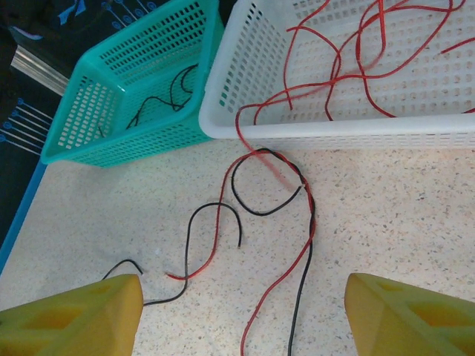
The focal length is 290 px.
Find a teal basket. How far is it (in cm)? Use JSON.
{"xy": [136, 66], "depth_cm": 59.0}
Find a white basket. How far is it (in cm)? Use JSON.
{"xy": [427, 94], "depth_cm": 30.5}
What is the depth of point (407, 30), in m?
0.35
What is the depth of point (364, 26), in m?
0.37
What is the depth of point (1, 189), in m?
0.70
